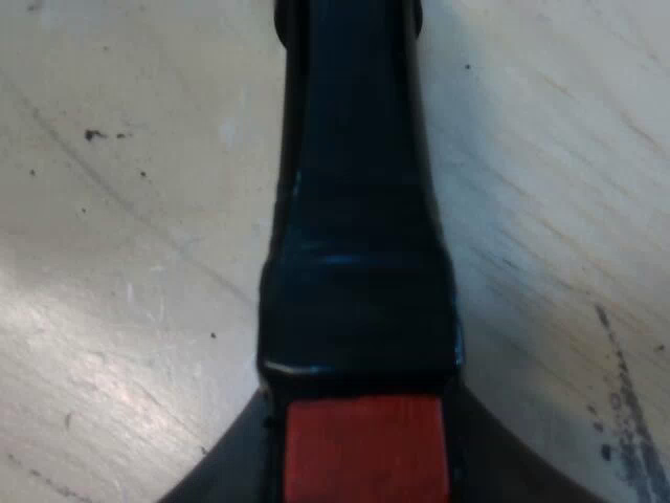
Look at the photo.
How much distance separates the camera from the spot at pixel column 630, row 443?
126 millimeters, roughly.
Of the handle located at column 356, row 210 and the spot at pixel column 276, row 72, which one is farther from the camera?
That would be the spot at pixel column 276, row 72.
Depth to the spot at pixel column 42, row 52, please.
Around 148 millimeters.
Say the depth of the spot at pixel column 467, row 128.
Its depth is about 139 millimeters.
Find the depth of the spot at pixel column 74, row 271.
138 millimeters or so.
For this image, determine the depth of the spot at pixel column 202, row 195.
140 millimeters or so.
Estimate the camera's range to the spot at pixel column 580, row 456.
It's about 126 millimeters away.
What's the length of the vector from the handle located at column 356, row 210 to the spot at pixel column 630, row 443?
That's roughly 79 millimeters.
